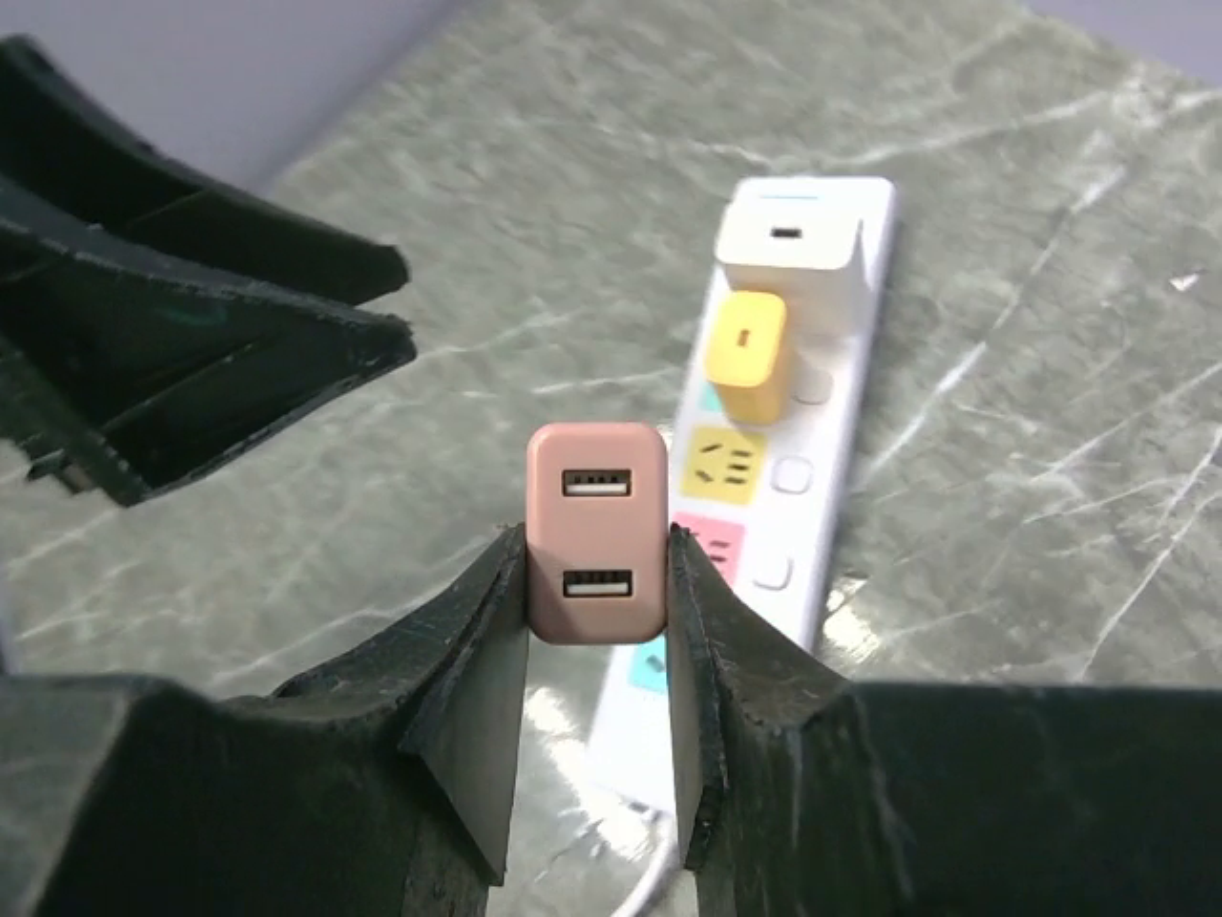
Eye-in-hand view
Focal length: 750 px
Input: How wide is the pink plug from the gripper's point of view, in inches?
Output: 1.0
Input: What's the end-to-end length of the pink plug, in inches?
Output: 1.5
